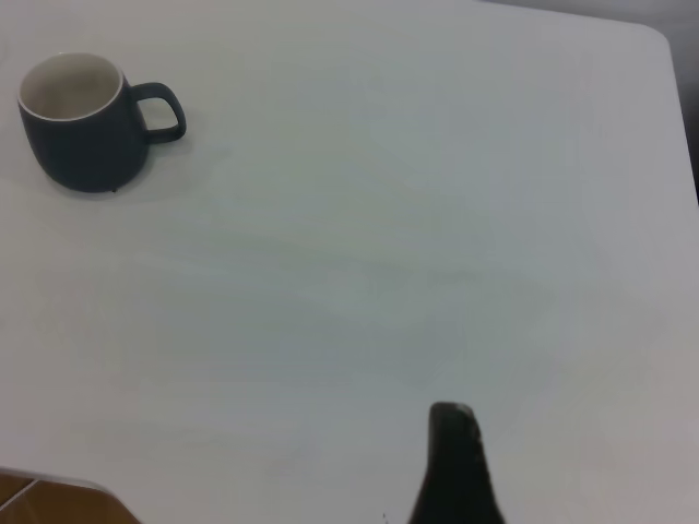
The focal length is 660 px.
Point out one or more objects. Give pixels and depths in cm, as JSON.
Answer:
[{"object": "grey cup", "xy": [87, 127], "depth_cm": 50.2}]

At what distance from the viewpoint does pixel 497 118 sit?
2.055 ft

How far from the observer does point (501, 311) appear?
0.520 metres

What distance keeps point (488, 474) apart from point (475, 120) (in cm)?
32.7

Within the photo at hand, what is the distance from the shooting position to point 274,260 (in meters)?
0.537

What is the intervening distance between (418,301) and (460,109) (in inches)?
8.41

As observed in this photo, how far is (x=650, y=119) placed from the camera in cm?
63.3

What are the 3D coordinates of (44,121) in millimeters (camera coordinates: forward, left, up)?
(495, 221, 108)

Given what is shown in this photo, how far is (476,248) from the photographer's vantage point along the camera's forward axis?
21.66 inches

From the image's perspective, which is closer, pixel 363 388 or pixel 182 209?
pixel 363 388

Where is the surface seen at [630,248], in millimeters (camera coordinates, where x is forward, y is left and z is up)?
(556, -238, 16)

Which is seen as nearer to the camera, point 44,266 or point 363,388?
point 363,388

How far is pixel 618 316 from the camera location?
1.712ft

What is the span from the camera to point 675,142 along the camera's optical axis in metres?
0.619

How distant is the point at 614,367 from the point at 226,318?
0.963 feet

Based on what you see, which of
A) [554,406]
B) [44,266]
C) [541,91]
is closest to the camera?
[554,406]

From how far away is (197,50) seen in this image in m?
0.657

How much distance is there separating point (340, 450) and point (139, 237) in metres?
0.238
